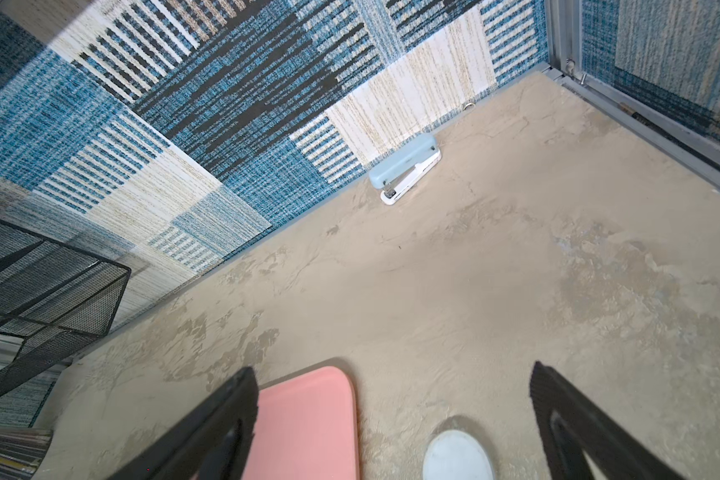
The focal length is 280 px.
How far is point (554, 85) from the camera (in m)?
0.387
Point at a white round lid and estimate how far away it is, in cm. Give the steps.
Pixel: (457, 456)
Endpoints: (424, 454), (488, 454)
Apparent span = 488 - 424 = 64 px
Physical span ≈ 4.9 cm
Depth = focal length * physical span / apparent span = 280 * 4.9 / 64 = 21.4 cm
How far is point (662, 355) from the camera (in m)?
0.198
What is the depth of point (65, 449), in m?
0.465
